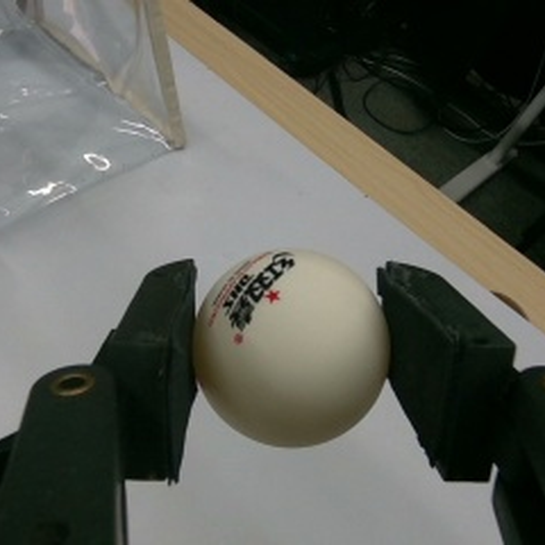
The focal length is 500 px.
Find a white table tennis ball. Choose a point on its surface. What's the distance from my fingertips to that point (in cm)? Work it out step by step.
Where the fingertips would meet: pixel (288, 300), depth ≈ 11.2 cm
White table tennis ball: pixel (291, 337), depth ≈ 8.5 cm
Forward = object depth - fingertip depth = 8.5 - 11.2 = -2.7 cm
Right of the fingertips ≈ -0.1 cm
Down from the fingertips ≈ 0.5 cm
Straight-line distance = √(forward² + right² + down²) = √((-2.7)² + (-0.1)² + 0.5²) = 2.7 cm
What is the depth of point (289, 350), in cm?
8.4
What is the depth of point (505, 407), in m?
0.072
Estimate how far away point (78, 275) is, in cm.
31.1
